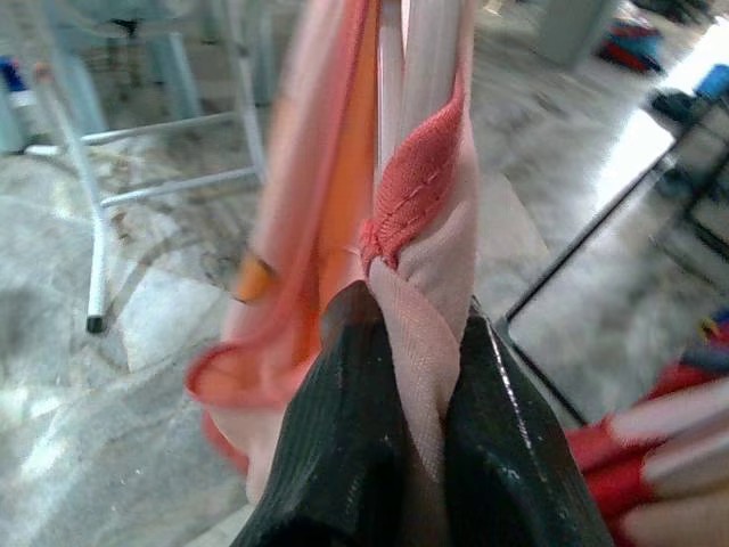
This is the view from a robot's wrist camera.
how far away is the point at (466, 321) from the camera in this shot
2.7 inches
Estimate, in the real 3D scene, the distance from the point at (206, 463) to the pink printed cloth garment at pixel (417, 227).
31.1 inches
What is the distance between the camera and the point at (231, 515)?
27.6 inches
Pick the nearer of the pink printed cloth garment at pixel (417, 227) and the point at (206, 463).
the pink printed cloth garment at pixel (417, 227)
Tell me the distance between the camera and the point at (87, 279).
36.4 inches
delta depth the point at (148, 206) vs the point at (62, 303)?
7.5 inches
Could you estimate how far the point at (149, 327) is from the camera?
34.6 inches
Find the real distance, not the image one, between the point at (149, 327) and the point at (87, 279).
7.0 inches
